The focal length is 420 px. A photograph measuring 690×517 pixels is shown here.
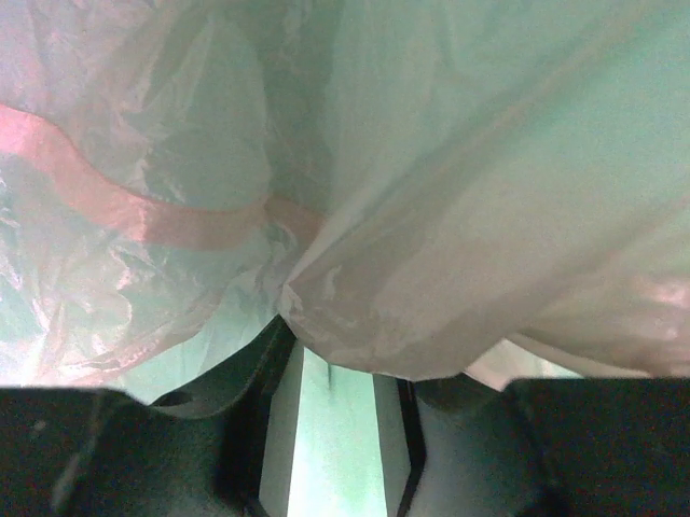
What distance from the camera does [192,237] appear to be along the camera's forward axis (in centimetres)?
11.4

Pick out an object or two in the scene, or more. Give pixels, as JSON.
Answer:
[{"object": "bag film", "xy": [453, 206]}]

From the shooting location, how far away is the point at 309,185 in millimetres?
106

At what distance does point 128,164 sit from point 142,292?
38 millimetres

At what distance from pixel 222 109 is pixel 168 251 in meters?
0.04

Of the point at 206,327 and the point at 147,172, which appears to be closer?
the point at 147,172

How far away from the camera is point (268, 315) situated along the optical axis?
129 mm

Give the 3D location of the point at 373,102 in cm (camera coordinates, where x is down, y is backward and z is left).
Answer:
(-3.3, -8.9, -0.6)

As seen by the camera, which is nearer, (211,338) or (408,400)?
(408,400)

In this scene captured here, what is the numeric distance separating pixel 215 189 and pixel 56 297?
0.209 ft

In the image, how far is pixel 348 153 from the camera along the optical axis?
96 mm

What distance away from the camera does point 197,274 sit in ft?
0.39

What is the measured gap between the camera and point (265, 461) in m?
0.08

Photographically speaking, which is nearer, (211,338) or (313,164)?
(313,164)

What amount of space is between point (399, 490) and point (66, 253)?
0.11 meters

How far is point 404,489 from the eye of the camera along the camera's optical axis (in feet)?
0.26

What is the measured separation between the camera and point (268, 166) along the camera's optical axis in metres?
0.11

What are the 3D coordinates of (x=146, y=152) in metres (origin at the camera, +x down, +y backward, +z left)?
(-0.027, -0.103, 0.049)
